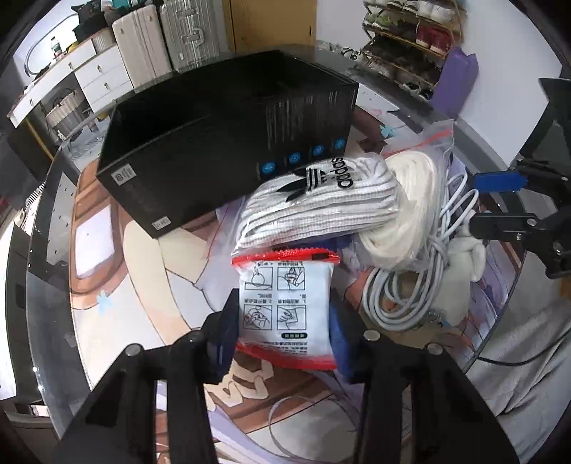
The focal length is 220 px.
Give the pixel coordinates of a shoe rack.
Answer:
(403, 46)

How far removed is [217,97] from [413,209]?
198 millimetres

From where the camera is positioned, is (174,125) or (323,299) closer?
(323,299)

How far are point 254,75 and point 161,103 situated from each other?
0.315ft

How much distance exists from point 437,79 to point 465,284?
4.533ft

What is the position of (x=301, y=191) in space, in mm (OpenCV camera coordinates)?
(9, -24, 113)

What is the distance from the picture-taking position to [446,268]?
0.362 feet

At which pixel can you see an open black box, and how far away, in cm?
(221,143), 11.2 cm

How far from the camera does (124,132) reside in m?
0.130

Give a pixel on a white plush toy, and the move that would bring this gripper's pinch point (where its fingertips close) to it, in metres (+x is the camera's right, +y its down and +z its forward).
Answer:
[463, 264], offset (0.120, -0.017, -0.022)

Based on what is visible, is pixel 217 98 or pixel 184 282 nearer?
pixel 184 282

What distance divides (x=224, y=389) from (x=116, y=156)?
160mm

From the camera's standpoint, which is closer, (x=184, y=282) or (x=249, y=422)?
(x=249, y=422)

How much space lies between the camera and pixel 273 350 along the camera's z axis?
0.310 feet

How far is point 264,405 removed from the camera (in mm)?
96

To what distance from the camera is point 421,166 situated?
107mm

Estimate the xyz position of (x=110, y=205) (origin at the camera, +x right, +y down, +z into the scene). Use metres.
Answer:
(-0.168, -0.031, 0.162)

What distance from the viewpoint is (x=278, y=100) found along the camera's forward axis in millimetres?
105

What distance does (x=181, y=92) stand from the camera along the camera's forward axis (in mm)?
154

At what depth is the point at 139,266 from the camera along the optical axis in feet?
0.441
